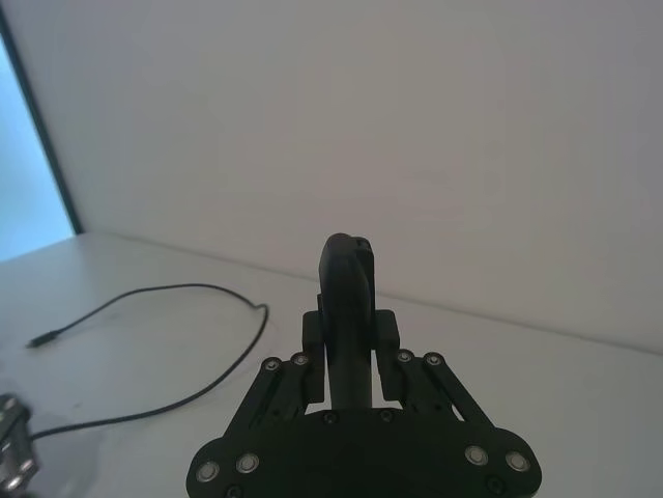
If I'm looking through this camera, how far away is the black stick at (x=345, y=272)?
It's 0.149 metres away.
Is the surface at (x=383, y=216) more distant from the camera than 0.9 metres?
no
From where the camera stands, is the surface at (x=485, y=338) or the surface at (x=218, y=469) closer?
The surface at (x=218, y=469) is closer.
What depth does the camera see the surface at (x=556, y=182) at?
About 0.425 metres.
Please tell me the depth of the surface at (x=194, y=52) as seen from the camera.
It's roughly 0.601 metres from the lens.
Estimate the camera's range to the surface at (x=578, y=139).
Roughly 0.401 metres from the viewpoint.
